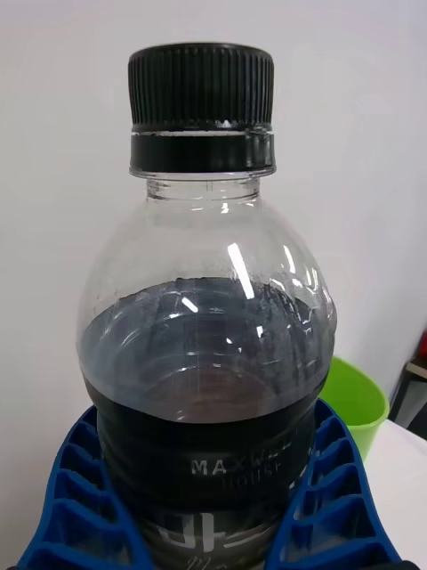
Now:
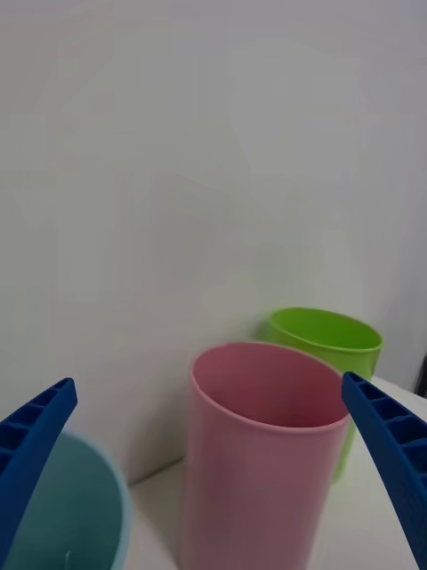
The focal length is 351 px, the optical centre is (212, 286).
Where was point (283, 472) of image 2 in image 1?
out of view
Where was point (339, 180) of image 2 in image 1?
[335, 184]
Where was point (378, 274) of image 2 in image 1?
[369, 292]
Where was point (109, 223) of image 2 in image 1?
out of view
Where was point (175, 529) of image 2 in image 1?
out of view
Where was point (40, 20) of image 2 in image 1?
out of view
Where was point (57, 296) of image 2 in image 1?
out of view
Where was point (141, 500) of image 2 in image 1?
out of view
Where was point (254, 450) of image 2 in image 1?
out of view
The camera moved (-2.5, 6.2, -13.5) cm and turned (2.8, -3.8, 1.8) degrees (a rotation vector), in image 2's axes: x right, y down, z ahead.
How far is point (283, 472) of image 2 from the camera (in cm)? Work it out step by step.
Match in image 1: out of view, so can't triangulate
Depth by eye: about 28.4 cm
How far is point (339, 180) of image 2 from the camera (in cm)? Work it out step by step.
Match in image 1: (335, 184)
Lens distortion: small
With the camera's turn undone = (335, 184) rotated by (-2.8, 3.8, -1.8) degrees = (357, 196)
Parallax in x = 357 - 339 = 18 px
Pixels from centre = 357 - 212 = 145 px
Depth = (focal length * move right - pixels from centre * move ahead) / parallax = (351 * (-2.5) - 145 * (-13.5)) / 18 = (-877.5 - (-1957.5)) / 18 = 1080 / 18 = 60.0 cm
